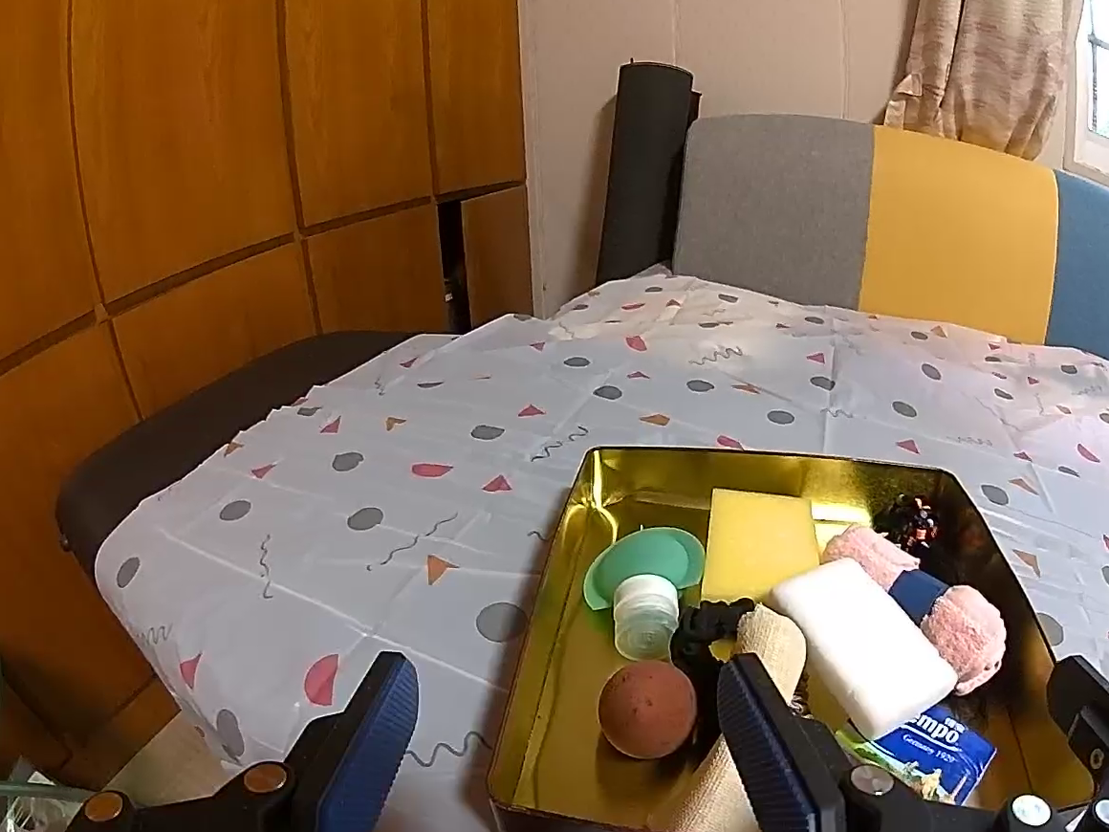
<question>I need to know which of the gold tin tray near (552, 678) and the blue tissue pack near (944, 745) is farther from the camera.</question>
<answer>gold tin tray</answer>
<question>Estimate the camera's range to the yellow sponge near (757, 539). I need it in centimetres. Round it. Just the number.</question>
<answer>34</answer>
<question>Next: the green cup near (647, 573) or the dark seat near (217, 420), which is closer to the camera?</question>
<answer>green cup</answer>
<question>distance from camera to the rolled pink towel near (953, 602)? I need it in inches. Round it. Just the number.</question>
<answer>10</answer>
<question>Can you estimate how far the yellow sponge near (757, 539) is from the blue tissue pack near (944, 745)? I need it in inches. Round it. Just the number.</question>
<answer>6</answer>
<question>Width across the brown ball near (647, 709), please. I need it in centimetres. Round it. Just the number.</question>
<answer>4</answer>
